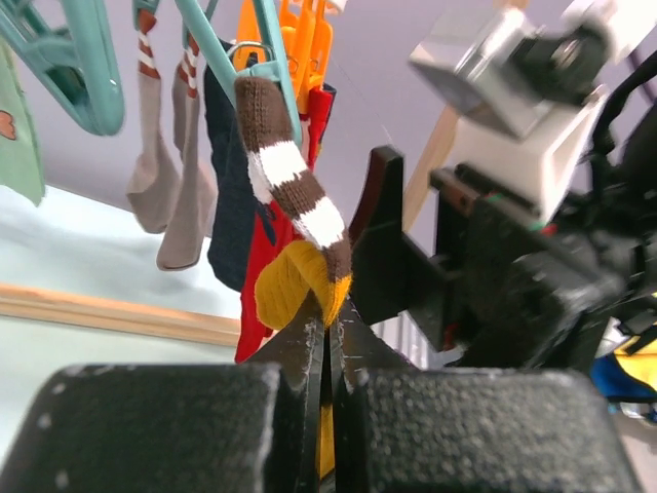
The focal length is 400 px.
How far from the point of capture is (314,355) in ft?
0.28

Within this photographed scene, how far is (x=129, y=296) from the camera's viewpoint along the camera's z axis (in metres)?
0.54

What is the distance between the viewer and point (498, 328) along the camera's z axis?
0.14 metres

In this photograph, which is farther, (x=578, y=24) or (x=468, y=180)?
(x=468, y=180)

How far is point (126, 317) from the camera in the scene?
48.3cm

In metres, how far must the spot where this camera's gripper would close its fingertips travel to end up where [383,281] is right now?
0.06

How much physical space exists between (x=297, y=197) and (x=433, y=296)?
4.45 inches

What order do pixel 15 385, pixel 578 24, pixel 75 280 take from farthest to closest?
pixel 75 280 → pixel 15 385 → pixel 578 24

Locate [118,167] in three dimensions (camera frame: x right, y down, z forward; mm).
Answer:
(-322, -114, 616)

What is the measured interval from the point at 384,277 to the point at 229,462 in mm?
178

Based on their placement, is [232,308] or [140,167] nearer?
[140,167]

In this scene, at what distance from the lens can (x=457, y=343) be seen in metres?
0.20

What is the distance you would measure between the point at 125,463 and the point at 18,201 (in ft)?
2.39

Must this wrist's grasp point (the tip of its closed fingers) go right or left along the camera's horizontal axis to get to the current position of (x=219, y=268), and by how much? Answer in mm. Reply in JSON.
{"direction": "left", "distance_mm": 122}

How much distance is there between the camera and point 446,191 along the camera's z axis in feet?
0.60

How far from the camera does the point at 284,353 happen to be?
0.283 ft

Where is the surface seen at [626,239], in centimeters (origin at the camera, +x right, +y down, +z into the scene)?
(14.3, -0.1, 19.0)

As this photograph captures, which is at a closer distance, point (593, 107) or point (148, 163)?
point (593, 107)

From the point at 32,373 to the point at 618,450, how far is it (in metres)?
0.55

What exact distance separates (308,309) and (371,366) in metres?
0.04

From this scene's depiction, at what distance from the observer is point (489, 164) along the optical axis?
167 millimetres

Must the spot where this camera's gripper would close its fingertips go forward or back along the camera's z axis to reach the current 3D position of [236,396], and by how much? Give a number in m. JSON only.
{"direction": "back", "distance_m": 0.117}

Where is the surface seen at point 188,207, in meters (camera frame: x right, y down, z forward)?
(-0.156, -0.039, 0.446)

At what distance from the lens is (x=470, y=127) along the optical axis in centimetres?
17.4

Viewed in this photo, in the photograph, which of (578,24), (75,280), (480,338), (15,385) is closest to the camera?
(578,24)

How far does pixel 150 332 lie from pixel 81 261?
158 mm

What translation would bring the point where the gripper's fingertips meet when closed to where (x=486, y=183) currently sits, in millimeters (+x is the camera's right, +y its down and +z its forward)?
(68, -43, 18)
